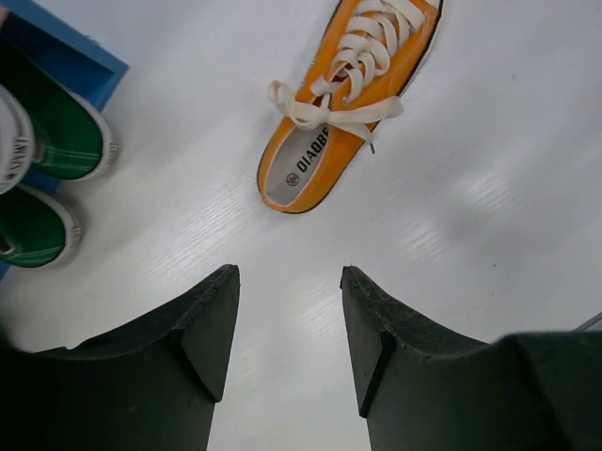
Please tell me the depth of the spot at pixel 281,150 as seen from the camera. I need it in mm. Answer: 289 mm
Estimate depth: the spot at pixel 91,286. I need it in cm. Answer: 35.6 cm
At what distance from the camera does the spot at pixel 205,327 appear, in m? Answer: 0.100 m
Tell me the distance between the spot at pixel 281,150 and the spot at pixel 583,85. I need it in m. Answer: 0.280 m
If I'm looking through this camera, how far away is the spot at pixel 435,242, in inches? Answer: 13.7 in
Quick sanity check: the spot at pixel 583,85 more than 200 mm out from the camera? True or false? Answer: true
